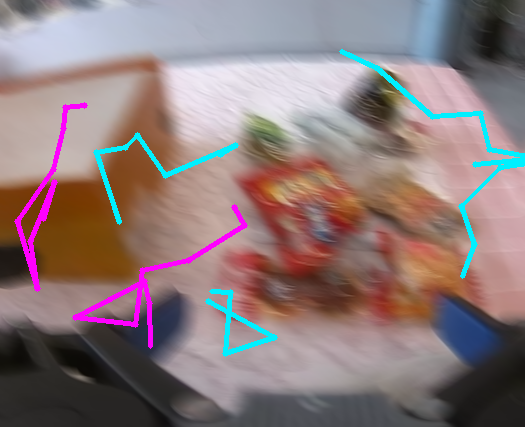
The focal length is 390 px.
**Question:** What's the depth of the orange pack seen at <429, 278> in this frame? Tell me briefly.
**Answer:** 257 mm or so.

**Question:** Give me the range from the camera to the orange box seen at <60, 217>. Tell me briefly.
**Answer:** Looks like 269 mm.

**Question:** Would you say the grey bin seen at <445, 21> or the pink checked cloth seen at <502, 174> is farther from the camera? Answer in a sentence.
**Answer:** The grey bin is deeper.

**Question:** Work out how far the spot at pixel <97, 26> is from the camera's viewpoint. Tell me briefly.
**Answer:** Around 1665 mm.

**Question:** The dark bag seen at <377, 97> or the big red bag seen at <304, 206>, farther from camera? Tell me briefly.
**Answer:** The dark bag, I'd say.

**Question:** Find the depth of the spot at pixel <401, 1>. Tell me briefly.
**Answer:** Maybe 1501 mm.

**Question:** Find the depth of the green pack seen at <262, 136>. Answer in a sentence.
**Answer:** That's 408 mm.

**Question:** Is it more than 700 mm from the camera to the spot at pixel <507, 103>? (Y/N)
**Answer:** Y.

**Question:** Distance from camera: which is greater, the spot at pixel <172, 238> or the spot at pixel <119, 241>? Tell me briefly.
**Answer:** The spot at pixel <172, 238>, by depth.

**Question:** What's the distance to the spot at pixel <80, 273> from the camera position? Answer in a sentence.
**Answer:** Its depth is about 322 mm.

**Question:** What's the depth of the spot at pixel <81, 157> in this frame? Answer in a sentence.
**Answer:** The spot at pixel <81, 157> sits about 362 mm away.

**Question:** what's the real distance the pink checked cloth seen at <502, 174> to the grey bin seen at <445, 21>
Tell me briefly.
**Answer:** Approximately 1321 mm.

